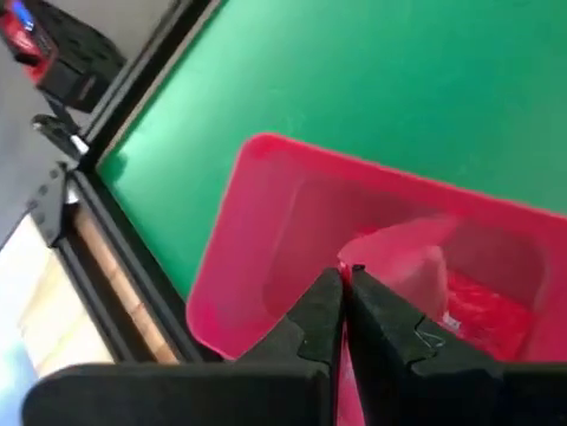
distance from camera to the crimson red shallow plastic bin near column 269, row 213 = 25.2 centimeters
distance from camera to pixel column 189, row 96 = 33.9 centimeters
distance from camera to pixel column 82, row 298 = 35.2 centimeters
distance from camera to pixel column 500, row 270 = 19.9 centimeters
distance from camera to pixel column 11, row 194 = 188.3 centimeters
distance from camera to pixel column 457, row 236 = 21.0 centimeters
pixel column 301, row 279 camera distance = 25.4 centimeters
